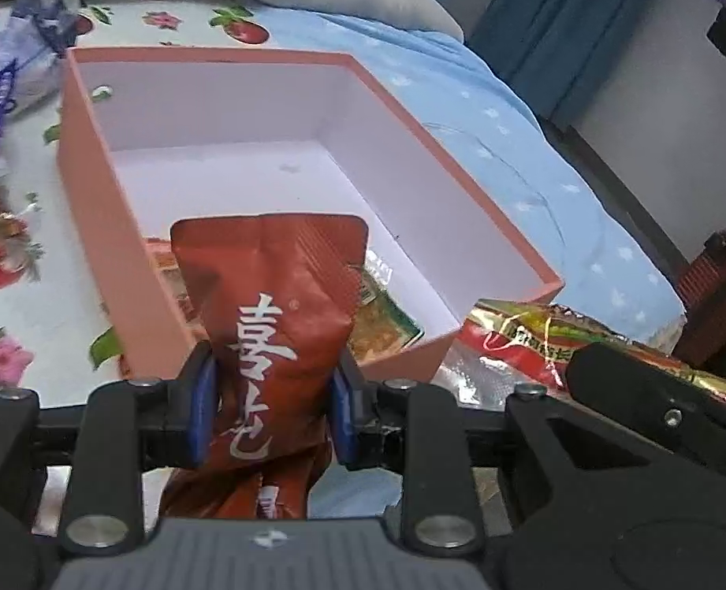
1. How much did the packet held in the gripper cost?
The photo doesn't show a price, so I can't tell what it cost.
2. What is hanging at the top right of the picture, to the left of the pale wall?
A dark blue curtain or cloth
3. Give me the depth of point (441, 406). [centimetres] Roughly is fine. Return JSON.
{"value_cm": 10}
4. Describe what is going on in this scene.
A black gripper is holding a snack-like packet with white characters in front of an open box with a pale interior. A few other shiny packets are in and beside the box. Patterned fabric with flowers and fruit lies on the left, and light blue fabric with white stars lies on the right.
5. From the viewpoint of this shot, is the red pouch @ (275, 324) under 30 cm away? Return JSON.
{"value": true}
